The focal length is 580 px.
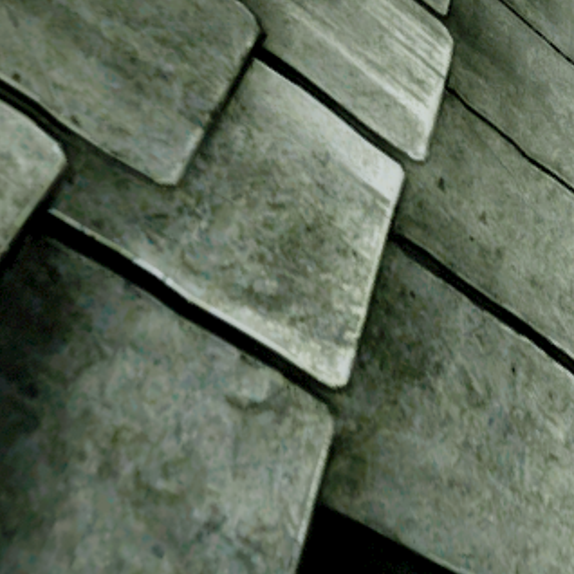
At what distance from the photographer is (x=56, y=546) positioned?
3.05 ft

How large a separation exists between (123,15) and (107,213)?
21.1 inches

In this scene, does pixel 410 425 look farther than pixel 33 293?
Yes

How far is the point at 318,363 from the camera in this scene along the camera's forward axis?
53.6 inches

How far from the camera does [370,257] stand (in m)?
1.56

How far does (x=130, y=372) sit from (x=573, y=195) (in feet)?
5.91

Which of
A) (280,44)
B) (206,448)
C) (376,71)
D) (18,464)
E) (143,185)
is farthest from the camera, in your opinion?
(376,71)

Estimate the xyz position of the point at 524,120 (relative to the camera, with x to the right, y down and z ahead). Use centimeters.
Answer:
(84, -62, 223)

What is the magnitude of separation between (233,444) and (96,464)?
28 cm

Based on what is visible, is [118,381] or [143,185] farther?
[143,185]

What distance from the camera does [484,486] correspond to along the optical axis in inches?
60.4

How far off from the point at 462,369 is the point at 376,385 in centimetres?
31

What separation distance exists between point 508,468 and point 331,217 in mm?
786

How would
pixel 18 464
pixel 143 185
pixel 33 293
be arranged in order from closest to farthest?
1. pixel 18 464
2. pixel 33 293
3. pixel 143 185

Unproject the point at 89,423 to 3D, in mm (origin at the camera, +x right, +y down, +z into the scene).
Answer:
(-361, 245, 1014)

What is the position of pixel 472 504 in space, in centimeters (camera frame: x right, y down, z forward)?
(43, 52, 149)

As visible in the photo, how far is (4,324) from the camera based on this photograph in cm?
98

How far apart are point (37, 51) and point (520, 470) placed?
61.8 inches

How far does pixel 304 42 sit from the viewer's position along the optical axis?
1.67m

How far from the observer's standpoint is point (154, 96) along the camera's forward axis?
130 cm

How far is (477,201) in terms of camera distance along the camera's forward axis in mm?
1903

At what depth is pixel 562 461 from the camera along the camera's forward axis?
5.65 ft

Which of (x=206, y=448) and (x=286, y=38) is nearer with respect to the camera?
(x=206, y=448)
